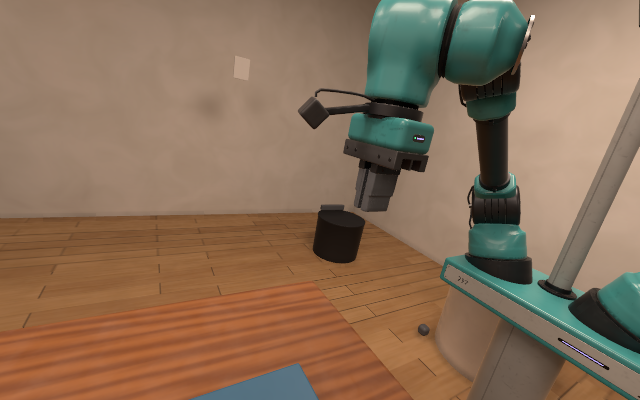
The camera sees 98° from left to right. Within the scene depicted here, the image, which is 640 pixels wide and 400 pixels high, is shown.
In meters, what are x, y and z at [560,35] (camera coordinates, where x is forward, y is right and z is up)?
(2.004, 1.730, 1.184)

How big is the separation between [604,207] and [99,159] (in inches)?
123.21

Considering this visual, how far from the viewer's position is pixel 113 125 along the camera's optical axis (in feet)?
7.754

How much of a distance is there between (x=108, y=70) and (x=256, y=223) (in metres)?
1.812

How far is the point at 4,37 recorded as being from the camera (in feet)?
6.287

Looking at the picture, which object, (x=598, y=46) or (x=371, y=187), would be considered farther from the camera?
(x=598, y=46)

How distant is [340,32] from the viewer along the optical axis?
3085 millimetres

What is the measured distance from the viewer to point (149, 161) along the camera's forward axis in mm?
2579

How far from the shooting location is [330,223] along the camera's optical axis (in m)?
2.381

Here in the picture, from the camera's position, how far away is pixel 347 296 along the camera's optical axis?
79.20 inches

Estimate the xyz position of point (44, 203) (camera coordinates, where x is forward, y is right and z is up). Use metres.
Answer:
(2.304, -2.279, -0.029)

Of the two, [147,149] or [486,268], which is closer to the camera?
[486,268]

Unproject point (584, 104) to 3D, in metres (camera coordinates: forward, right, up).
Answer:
(1.891, 1.795, 0.648)

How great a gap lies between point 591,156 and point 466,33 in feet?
7.618

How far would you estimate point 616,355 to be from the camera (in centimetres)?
56.8

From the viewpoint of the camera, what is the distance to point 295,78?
300.2 cm

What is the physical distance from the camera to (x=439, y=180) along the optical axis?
2.832m

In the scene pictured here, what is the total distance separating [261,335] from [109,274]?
1799mm

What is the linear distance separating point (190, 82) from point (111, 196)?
1256 mm

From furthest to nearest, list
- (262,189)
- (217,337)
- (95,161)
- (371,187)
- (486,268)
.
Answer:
(262,189) → (95,161) → (486,268) → (217,337) → (371,187)

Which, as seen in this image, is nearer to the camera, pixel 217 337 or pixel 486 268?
pixel 217 337

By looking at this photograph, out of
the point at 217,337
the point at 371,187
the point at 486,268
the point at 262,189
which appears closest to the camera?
the point at 371,187

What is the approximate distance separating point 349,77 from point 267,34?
1060 mm
